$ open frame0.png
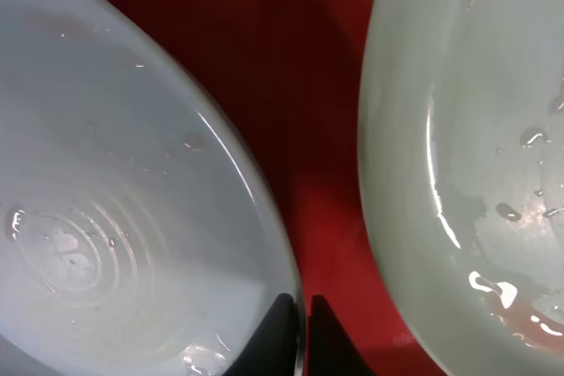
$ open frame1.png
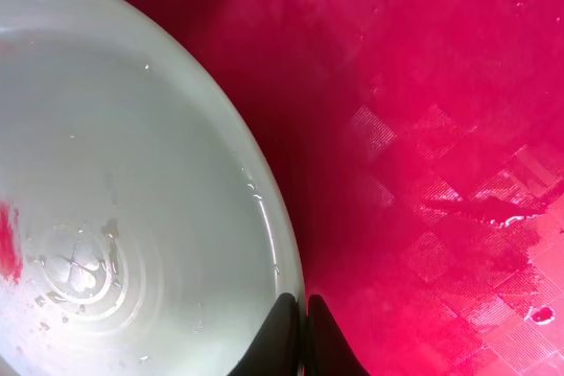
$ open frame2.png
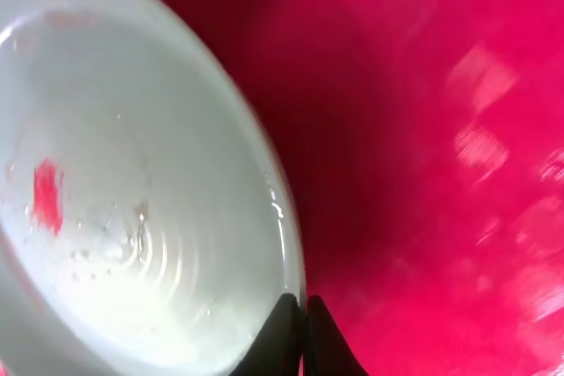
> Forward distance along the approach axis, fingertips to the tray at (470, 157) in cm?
0.8
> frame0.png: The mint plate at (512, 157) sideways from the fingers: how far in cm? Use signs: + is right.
4.9
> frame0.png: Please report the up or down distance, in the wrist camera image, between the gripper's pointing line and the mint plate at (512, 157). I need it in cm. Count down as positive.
-4.5
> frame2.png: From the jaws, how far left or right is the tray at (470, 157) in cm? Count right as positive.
4.3
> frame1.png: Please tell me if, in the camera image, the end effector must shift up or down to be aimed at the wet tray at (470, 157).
up
